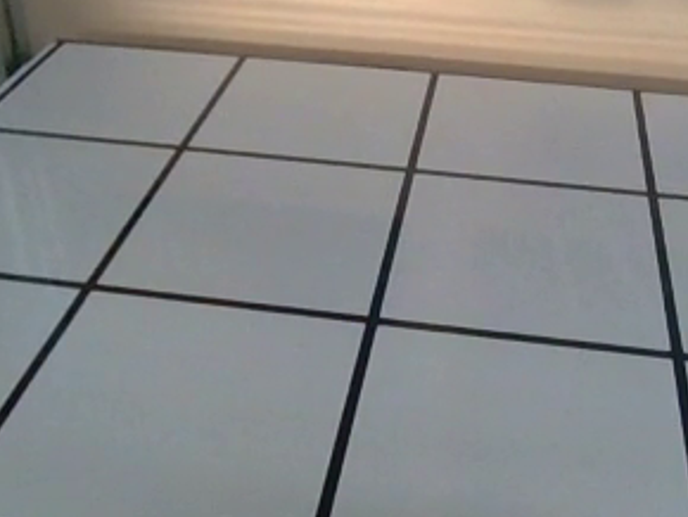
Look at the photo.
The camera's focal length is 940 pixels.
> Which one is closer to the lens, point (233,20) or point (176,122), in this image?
point (176,122)
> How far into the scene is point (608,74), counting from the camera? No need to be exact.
479mm
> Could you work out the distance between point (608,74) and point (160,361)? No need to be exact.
295mm
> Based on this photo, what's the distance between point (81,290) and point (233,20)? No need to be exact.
225mm
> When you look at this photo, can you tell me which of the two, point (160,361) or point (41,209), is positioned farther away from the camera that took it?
point (41,209)
